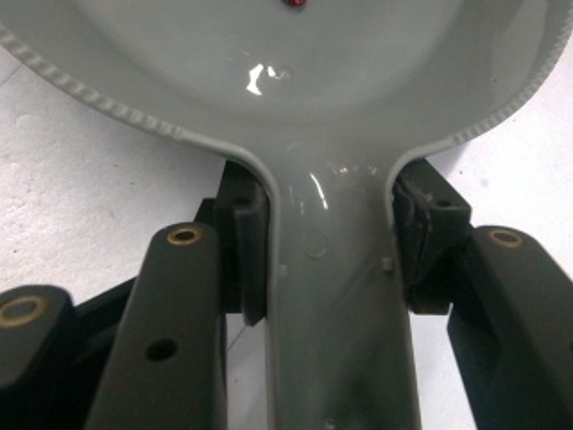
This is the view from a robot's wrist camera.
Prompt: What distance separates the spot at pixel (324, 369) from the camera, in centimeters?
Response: 7.9

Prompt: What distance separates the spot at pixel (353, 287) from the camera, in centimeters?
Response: 8.3

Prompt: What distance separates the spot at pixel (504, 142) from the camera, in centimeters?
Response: 13.9

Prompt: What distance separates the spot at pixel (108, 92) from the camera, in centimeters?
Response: 8.0

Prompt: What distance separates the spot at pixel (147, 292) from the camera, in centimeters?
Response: 6.2

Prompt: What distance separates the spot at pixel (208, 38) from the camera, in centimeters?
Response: 10.5

